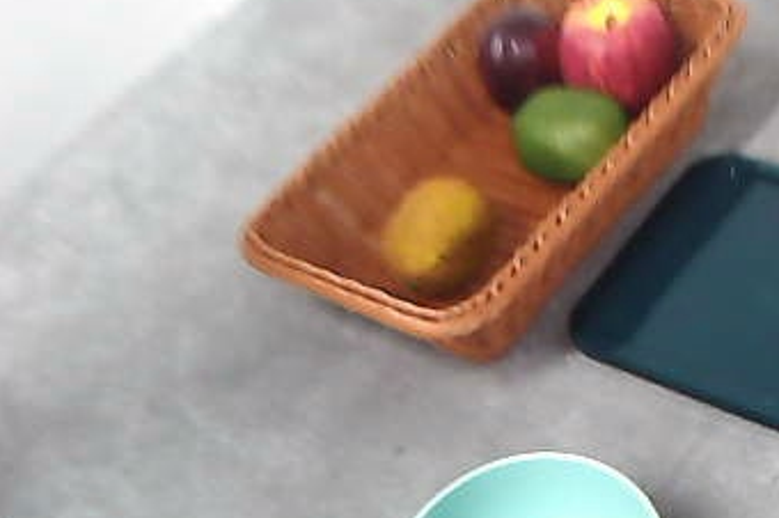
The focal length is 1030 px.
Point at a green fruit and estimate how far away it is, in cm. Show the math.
Location: (571, 131)
Opposite edges: (526, 167), (599, 94)
Apparent span = √((599 - 526)² + (167 - 94)²) = 103 px
True span ≈ 6.0 cm
Distance = focal length × true span / apparent span = 1030 × 6.0 / 103 = 60.0 cm
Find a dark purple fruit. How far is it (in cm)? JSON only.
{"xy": [521, 56], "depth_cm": 63.7}
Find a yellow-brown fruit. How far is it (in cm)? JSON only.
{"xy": [438, 230], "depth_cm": 57.0}
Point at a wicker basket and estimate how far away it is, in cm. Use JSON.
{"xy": [333, 225], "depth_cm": 63.6}
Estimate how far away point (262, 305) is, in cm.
65.5
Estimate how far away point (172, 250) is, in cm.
71.6
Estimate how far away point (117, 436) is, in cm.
61.3
